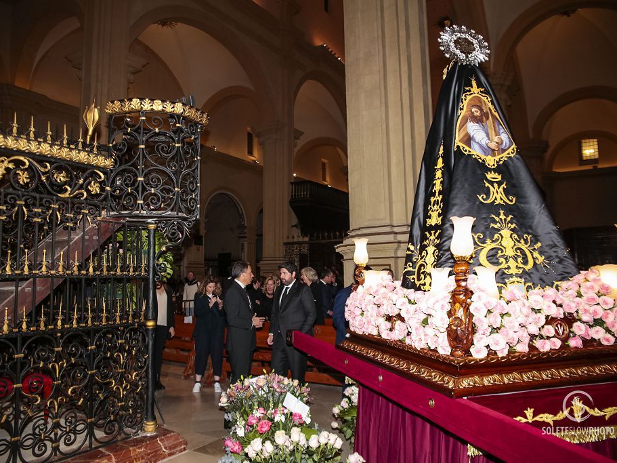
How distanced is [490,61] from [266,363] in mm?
9971

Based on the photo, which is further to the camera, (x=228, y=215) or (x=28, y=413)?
(x=228, y=215)

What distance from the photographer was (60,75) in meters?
15.7

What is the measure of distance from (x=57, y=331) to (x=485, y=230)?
3110 millimetres

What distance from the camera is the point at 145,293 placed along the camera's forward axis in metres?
4.63

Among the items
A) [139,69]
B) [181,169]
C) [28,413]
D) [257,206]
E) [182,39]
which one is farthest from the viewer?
[257,206]

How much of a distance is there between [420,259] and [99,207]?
2.78 m

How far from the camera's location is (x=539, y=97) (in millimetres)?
18878

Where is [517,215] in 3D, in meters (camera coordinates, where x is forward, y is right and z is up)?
(2.45, 1.16, 0.09)

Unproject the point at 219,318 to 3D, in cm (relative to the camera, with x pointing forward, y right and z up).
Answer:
(652, -135, -132)

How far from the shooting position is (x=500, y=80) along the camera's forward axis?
1194 cm

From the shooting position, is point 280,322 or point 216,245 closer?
point 280,322

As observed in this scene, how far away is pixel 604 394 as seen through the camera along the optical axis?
2.07 meters

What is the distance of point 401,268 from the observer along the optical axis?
18.5ft

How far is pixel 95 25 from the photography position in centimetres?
984

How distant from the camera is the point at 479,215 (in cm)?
239

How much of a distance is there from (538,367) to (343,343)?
3.94 feet

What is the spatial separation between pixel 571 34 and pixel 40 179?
21.4 metres

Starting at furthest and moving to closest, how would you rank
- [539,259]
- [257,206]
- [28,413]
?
1. [257,206]
2. [28,413]
3. [539,259]

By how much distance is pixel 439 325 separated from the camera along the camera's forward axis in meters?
1.90

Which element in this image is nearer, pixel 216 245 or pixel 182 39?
pixel 182 39

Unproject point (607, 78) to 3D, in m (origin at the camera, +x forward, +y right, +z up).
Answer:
(18.90, 12.80, 6.55)

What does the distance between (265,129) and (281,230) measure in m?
3.84
